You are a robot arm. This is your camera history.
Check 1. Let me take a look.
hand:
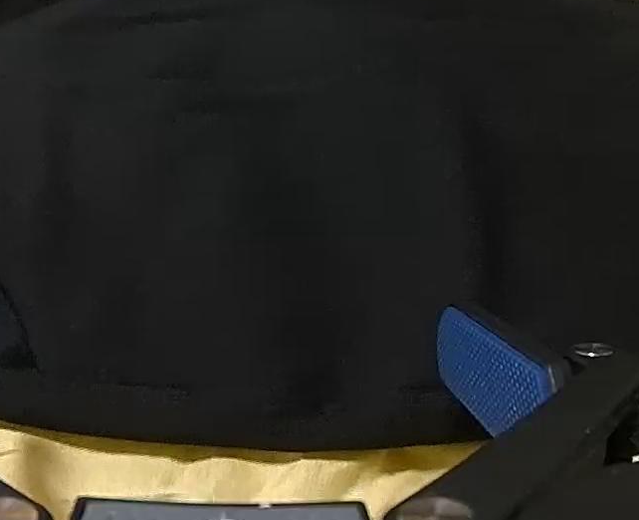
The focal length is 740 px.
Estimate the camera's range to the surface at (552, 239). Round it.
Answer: Roughly 9 inches from the viewpoint.
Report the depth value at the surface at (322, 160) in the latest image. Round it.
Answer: Maybe 9 inches.
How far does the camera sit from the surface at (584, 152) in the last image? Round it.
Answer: 10 inches, roughly.
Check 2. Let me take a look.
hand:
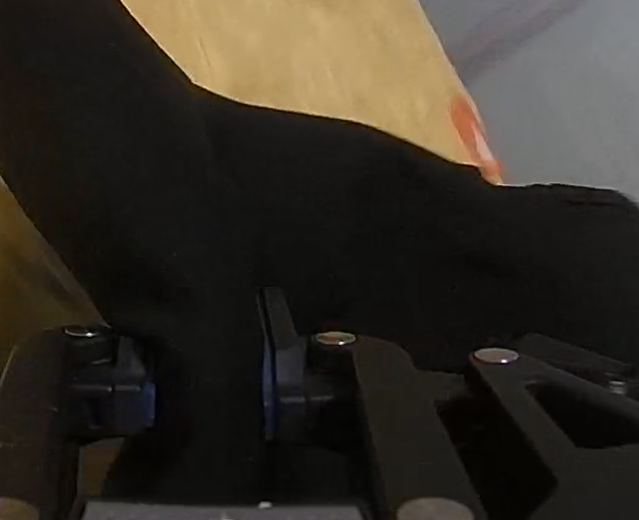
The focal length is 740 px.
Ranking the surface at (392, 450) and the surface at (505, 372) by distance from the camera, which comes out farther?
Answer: The surface at (505, 372) is the farther one.
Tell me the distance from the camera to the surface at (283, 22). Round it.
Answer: The camera is 18 inches from the surface at (283, 22).
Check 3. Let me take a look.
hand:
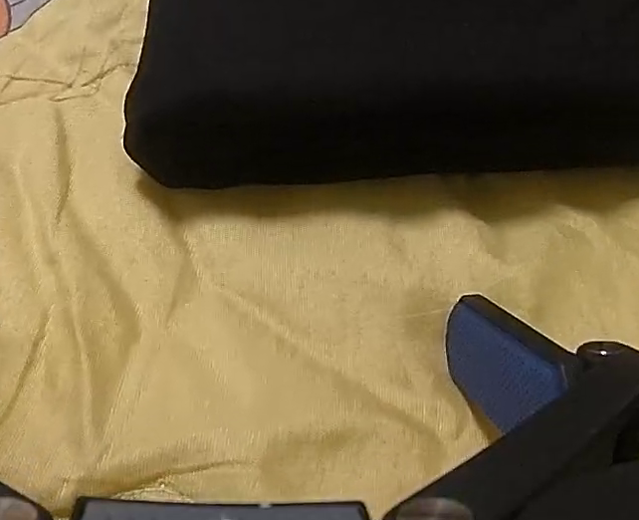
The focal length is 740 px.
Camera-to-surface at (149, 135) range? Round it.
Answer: 7 inches or so.
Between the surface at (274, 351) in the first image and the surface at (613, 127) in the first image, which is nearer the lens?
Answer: That's the surface at (274, 351) in the first image.
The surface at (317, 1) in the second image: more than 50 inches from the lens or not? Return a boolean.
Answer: false
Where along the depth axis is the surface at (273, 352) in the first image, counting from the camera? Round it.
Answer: That's 8 inches.
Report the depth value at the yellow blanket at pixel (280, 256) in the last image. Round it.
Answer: Close to 7 inches.
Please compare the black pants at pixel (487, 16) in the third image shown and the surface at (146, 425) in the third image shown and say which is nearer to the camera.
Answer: The surface at (146, 425) in the third image shown is closer.
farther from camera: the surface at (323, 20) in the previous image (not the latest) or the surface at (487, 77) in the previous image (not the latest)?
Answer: I think the surface at (487, 77) in the previous image (not the latest).
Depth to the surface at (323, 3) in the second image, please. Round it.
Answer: About 20 inches.
